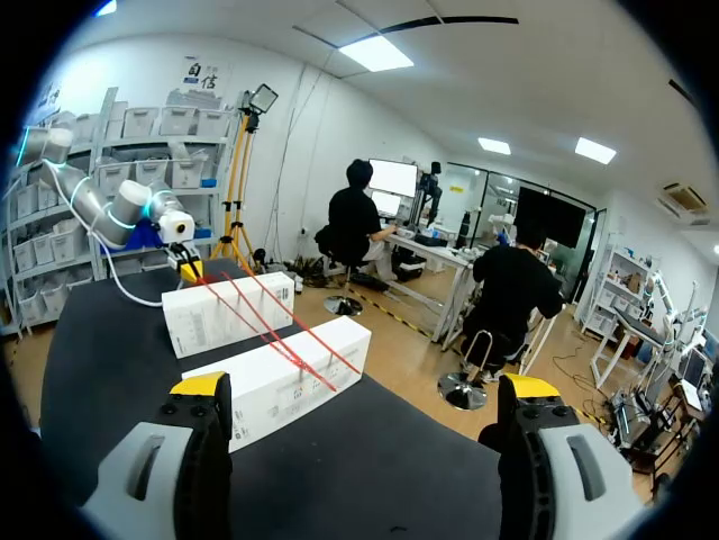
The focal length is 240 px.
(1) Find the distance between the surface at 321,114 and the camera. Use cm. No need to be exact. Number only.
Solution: 252
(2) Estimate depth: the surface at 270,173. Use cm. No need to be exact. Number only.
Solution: 237
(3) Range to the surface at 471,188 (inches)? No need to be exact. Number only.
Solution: 205
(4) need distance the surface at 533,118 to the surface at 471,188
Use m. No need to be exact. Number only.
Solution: 3.30
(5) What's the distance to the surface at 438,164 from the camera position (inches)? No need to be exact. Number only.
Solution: 124
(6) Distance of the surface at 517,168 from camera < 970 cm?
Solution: Yes
